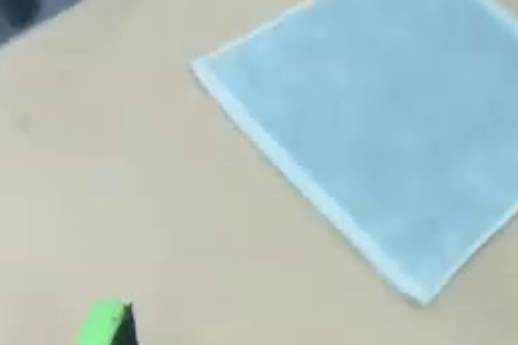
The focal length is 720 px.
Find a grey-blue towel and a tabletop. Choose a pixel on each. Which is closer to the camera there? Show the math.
Grey-blue towel: at (405, 104), depth: about 75.2 cm
Tabletop: at (108, 202), depth: about 64.7 cm
Compare the depths: 64.7 < 75.2
Answer: tabletop
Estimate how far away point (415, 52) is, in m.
0.792
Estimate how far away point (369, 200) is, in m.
0.686
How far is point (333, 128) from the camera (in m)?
0.724
